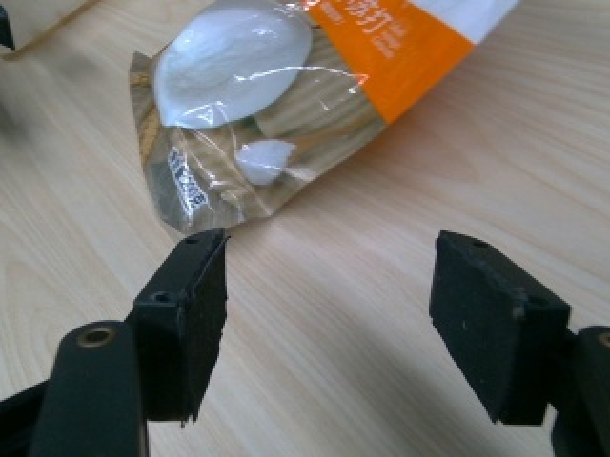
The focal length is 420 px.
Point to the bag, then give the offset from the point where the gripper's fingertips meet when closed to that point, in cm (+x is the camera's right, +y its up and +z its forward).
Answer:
[267,105], offset (-2.0, 5.9, 6.4)

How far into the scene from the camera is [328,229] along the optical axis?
17.0 cm

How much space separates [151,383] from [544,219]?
14.3 centimetres

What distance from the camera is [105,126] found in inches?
9.51

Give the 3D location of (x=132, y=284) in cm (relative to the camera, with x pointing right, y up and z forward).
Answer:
(-7.6, -2.5, 17.8)

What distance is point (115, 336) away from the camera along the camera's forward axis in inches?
2.56

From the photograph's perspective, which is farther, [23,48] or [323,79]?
[23,48]

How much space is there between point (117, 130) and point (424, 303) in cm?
19.5

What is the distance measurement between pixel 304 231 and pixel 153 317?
108 millimetres

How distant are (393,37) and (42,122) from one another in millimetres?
224

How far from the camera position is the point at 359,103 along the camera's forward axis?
16.6 centimetres

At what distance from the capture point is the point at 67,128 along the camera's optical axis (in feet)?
0.821

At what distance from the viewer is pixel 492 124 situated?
17.9 cm

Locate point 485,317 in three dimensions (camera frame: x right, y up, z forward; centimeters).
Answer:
(3.4, -1.7, 7.9)

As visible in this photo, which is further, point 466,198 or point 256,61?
point 256,61

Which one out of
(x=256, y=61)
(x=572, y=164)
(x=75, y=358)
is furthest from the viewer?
(x=256, y=61)

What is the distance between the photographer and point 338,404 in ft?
0.443

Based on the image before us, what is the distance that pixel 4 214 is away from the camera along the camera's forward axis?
22.3 cm
